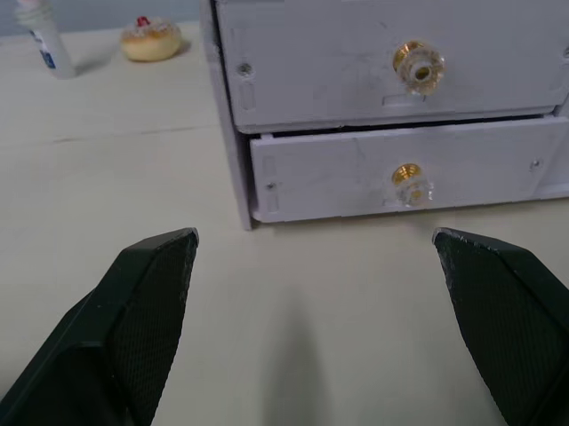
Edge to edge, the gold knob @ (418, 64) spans 2.2 cm.
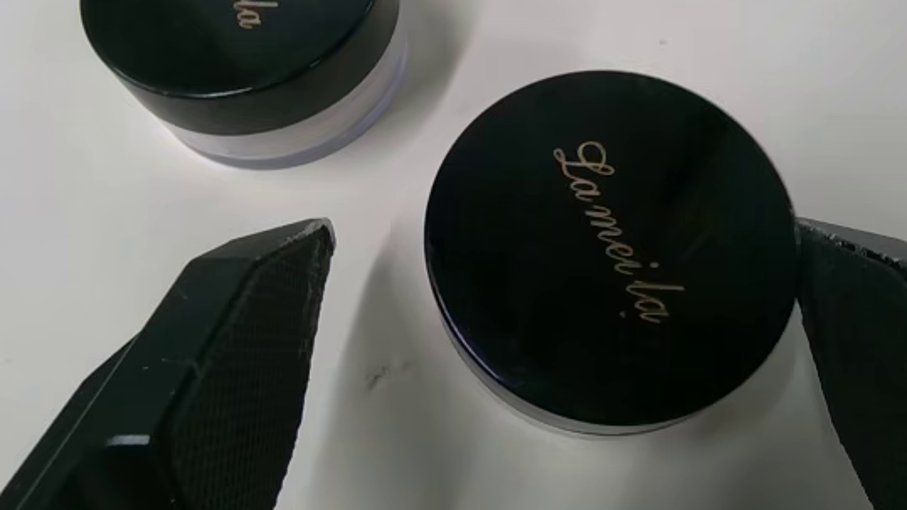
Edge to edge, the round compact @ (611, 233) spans 5.0 cm.
